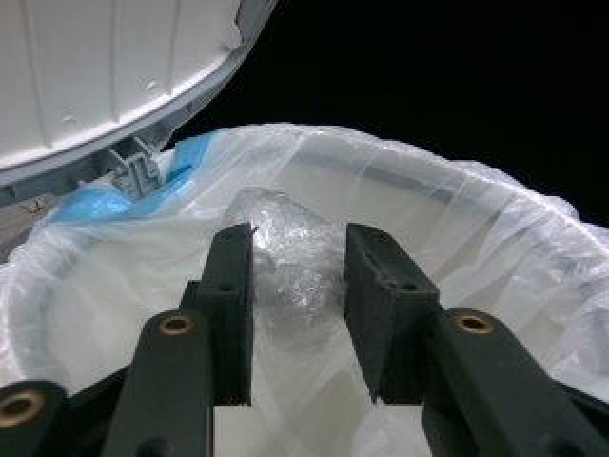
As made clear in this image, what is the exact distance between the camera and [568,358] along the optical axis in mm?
152

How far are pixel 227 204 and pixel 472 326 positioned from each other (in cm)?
15.9

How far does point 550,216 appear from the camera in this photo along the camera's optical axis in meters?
0.183

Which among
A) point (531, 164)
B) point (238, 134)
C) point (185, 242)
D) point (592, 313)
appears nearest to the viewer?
point (592, 313)

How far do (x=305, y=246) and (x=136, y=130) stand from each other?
0.117 meters

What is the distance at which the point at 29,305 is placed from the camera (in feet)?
0.450

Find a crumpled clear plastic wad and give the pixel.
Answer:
(294, 258)

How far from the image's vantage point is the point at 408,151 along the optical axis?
0.712 ft

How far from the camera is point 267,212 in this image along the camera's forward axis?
0.420 ft

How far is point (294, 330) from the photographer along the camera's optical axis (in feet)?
0.340

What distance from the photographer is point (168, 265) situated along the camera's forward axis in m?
0.204

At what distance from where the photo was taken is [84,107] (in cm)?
15.9

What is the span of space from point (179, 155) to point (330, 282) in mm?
130

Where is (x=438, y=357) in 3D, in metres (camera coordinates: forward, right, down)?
(0.071, 0.022, 0.021)

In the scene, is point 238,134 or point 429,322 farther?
point 238,134

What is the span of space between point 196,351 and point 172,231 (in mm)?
141

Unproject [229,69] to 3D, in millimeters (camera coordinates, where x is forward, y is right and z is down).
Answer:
(221, -41, -86)

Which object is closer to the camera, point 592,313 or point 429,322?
point 429,322
